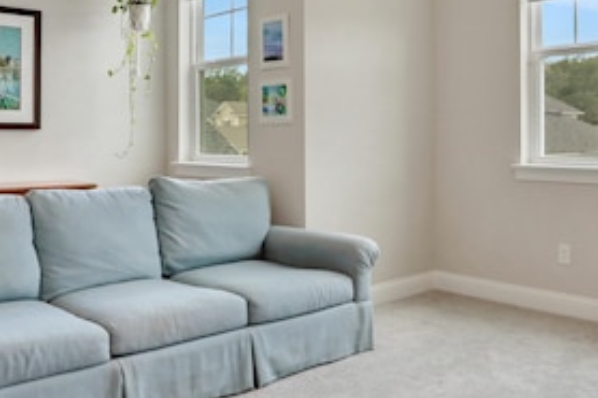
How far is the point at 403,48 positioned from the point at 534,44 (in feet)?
2.81

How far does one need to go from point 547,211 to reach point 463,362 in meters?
1.31

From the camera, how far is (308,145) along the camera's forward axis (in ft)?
13.8

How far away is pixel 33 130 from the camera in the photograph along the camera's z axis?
189 inches

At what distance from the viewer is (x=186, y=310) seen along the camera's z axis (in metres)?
3.01

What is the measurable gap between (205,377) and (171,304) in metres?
0.34

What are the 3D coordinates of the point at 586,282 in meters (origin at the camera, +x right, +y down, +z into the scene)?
(1.68, 0.48, 4.16)

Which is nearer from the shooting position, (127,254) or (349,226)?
(127,254)

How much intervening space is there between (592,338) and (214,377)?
2.03 m

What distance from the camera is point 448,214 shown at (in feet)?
16.0

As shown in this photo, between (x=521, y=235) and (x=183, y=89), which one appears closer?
(x=521, y=235)

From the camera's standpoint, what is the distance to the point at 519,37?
4339mm

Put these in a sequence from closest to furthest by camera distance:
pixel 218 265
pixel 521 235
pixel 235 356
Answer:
pixel 235 356, pixel 218 265, pixel 521 235

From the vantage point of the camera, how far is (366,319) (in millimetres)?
3683

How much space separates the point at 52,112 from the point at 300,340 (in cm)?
257

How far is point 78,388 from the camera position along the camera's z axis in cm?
268

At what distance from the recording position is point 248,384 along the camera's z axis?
3.20 m

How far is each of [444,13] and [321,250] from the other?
2.07 meters

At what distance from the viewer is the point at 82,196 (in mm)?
3406

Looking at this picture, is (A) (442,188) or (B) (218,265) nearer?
(B) (218,265)

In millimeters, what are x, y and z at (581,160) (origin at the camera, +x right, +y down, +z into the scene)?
(1697, -237, 4188)

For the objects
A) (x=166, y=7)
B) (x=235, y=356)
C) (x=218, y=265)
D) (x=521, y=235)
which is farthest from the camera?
(x=166, y=7)

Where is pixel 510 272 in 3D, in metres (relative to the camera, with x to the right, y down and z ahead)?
(1.35, 0.45, 4.54)
